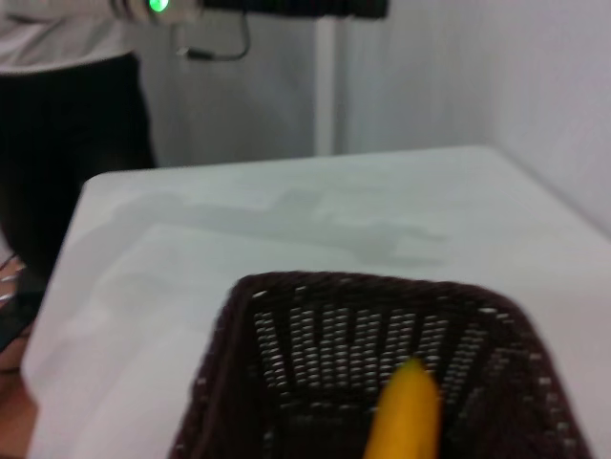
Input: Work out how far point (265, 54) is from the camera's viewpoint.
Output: About 172.0 centimetres.
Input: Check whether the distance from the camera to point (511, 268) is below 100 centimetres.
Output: Yes.
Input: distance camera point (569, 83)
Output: About 75.2 centimetres.
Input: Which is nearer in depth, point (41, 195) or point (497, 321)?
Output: Point (497, 321).
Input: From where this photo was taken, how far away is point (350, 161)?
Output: About 88.5 centimetres.
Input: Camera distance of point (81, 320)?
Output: About 55.6 centimetres.
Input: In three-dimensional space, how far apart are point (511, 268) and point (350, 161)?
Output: About 32.6 centimetres.
